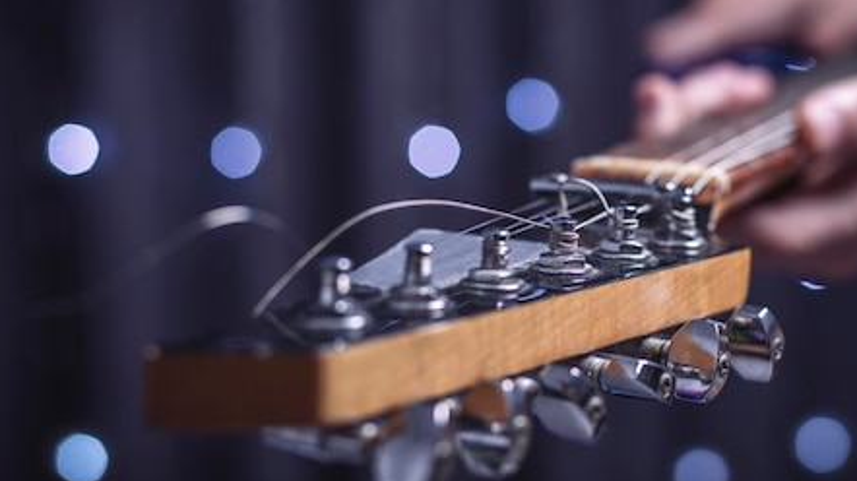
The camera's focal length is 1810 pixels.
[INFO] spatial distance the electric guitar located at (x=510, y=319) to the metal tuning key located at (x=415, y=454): 4.6 cm
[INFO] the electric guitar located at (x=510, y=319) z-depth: 37.5 cm
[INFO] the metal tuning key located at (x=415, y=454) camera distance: 34.0 cm
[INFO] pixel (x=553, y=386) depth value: 37.4 cm
